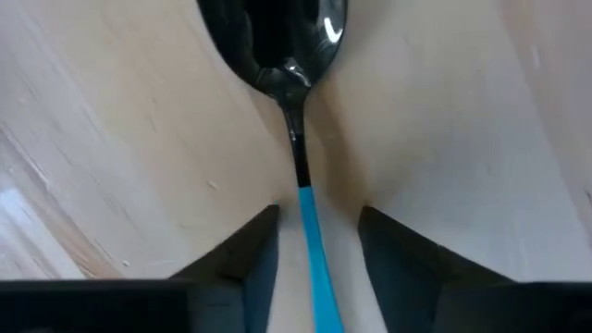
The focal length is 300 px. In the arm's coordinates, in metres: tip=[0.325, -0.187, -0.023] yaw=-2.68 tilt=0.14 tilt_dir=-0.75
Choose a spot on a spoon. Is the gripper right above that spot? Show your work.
Spoon: pixel (295, 139)
Going straight down, the gripper lands at: (326, 221)
Error right in the image: about -0.011 m
Error up in the image: about 0.032 m
Image right, in the arm's axes = (cos(yaw), sin(yaw)) = (cos(-2.68), sin(-2.68)) = (-0.895, -0.445)
Image up, in the arm's axes = (-sin(yaw), cos(yaw)) = (0.445, -0.895)
Move = error right * image right + error up * image up = -0.011 * (-0.895, -0.445) + 0.032 * (0.445, -0.895) = (0.024, -0.024) m
Target = tip + move = (0.325, -0.187) + (0.024, -0.024) = (0.349, -0.211) m
Distance to move = sqrt(0.024^2 + (-0.024)^2) = 0.034 m
Lined up (within 0.02 m)? 0.034 >= 0.02, so no
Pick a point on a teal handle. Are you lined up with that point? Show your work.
Teal handle: pixel (317, 268)
Going straight down, the gripper lands at: (326, 221)
Error right in the image: about -0.004 m
Error up in the image: about -0.012 m
Image right, in the arm's axes = (cos(yaw), sin(yaw)) = (cos(-2.68), sin(-2.68)) = (-0.895, -0.445)
Image up, in the arm's axes = (-sin(yaw), cos(yaw)) = (0.445, -0.895)
Move = error right * image right + error up * image up = -0.004 * (-0.895, -0.445) + (-0.012) * (0.445, -0.895) = (-0.002, 0.013) m
Target = tip + move = (0.325, -0.187) + (-0.002, 0.013) = (0.323, -0.174) m
Distance to move = sqrt((-0.002)^2 + 0.013^2) = 0.013 m
Lined up (within 0.02 m)? 0.013 < 0.02, so yes
